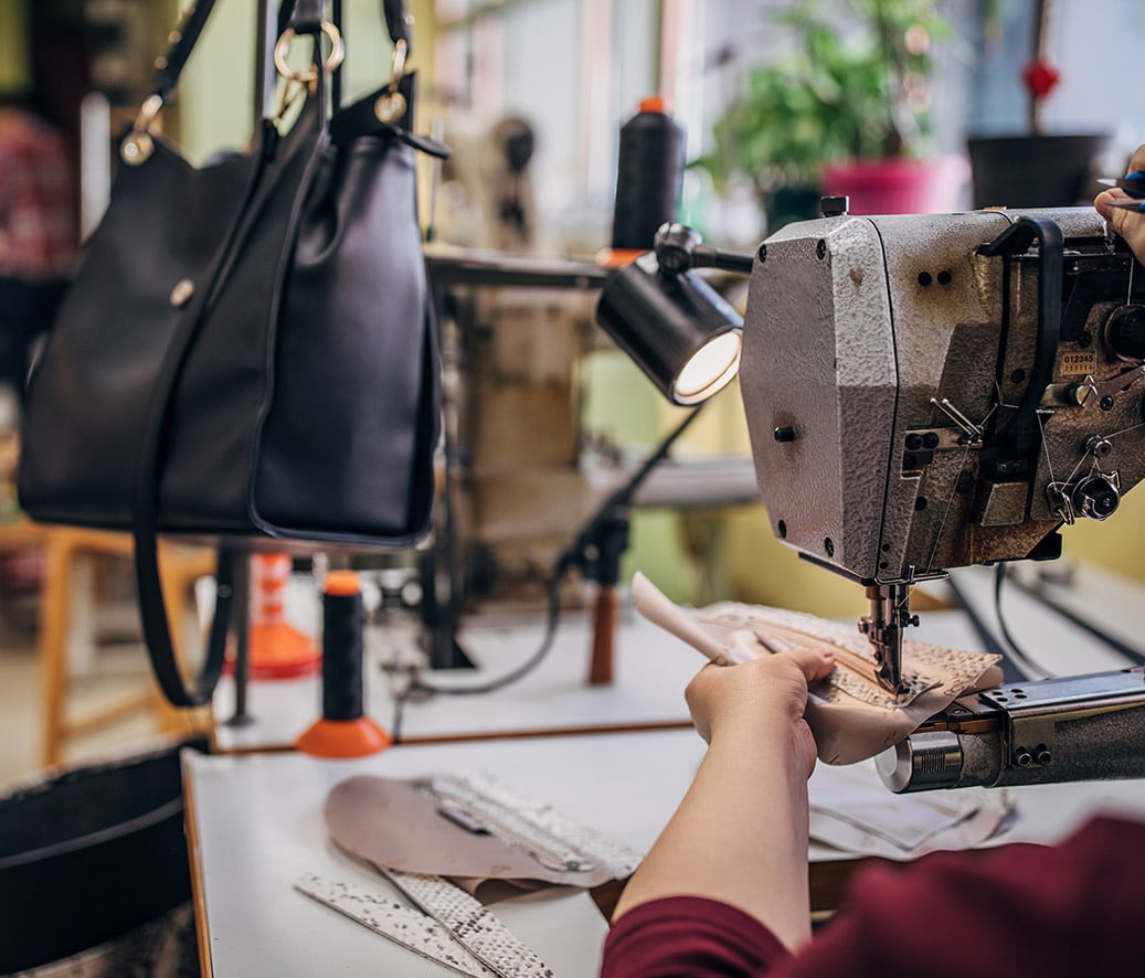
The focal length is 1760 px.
Q: Can I get the width of the desk lamp seen at (677, 370)? (in metres) Answer in a sentence.
A: The desk lamp seen at (677, 370) has a width of 0.095 meters.
Q: Estimate the physical length of the black thread spool seen at (342, 678) from the picture. (in metres) Answer in a sentence.
A: Lengthwise, the black thread spool seen at (342, 678) comes in at around 0.143 meters.
Q: I'm trying to tell which is farther from the camera, the metal lever on machine seen at (1045, 304) or the black thread spool seen at (342, 678). Answer in a sentence.
A: In this photo, of the metal lever on machine seen at (1045, 304) and the black thread spool seen at (342, 678), the more distant one is the black thread spool.
